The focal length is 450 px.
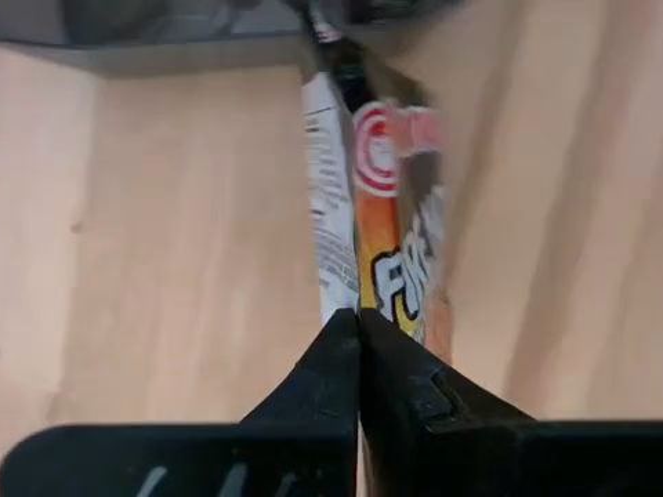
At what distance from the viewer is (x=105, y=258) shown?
0.227 meters

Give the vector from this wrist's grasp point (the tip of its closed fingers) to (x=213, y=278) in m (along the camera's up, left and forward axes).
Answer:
(0.005, 0.069, 0.120)

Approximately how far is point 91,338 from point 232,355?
0.075 meters

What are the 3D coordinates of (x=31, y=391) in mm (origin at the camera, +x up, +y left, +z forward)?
(-78, 163, 237)

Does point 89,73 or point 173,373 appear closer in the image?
point 89,73

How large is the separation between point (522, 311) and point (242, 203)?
0.155 m

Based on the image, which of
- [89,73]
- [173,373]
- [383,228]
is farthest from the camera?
[173,373]

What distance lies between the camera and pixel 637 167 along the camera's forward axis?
0.738 feet

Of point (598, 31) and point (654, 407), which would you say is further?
point (654, 407)

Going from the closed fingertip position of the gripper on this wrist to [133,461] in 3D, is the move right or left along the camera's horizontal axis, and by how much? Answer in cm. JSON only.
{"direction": "left", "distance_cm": 2.4}

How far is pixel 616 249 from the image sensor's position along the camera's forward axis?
0.231 m

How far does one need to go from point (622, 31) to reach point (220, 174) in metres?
0.206

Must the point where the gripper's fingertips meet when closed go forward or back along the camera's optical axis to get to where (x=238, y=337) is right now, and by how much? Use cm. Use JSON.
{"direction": "forward", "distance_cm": 12.5}

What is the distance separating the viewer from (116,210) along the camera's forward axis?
224 mm

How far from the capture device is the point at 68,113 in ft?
0.711

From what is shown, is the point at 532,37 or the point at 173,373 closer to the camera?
the point at 532,37

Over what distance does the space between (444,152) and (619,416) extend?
0.569 ft

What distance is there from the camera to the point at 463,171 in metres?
0.224

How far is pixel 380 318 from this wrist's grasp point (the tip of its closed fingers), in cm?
1.4

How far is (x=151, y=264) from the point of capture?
228mm

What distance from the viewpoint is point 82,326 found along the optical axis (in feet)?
0.761

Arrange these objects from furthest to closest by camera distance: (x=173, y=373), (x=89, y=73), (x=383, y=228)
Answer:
1. (x=173, y=373)
2. (x=89, y=73)
3. (x=383, y=228)

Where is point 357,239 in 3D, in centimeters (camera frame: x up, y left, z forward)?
(0.2, -0.7, 11.7)

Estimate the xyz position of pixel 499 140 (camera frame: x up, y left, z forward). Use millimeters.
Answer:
(54, -83, 222)

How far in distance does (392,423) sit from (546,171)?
0.192m

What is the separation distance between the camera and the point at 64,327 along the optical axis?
0.232 m

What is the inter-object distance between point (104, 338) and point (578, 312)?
250 mm
